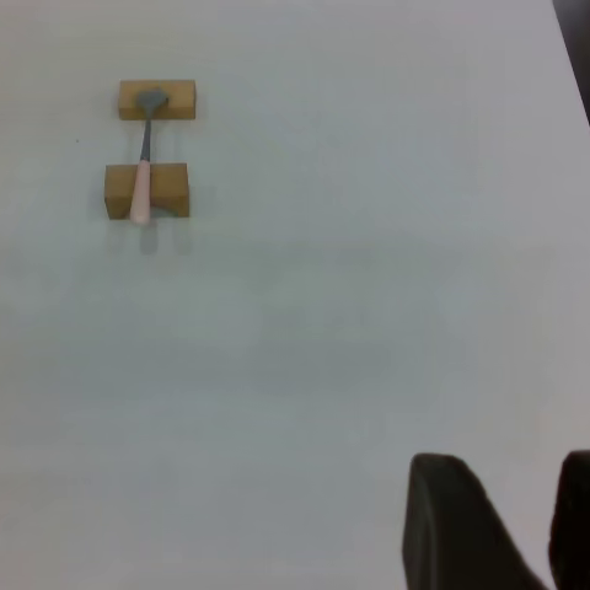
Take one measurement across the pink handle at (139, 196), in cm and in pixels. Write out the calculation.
True span ≈ 4.8 cm
Edge pixels: (139, 224), (140, 161)
Span in the image = √((140 − 139)² + (224 − 161)²) = 63 px
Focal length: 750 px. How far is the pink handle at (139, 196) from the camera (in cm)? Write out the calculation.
Distance = focal length × true span ÷ span in the image = 750 × 4.8 ÷ 63 = 57.1 cm
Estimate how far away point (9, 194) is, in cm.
58.3
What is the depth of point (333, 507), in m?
0.464
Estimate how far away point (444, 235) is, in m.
0.563
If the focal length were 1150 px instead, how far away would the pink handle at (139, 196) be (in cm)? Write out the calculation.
Distance = focal length × true span ÷ span in the image = 1150 × 4.8 ÷ 63 = 87.6 cm
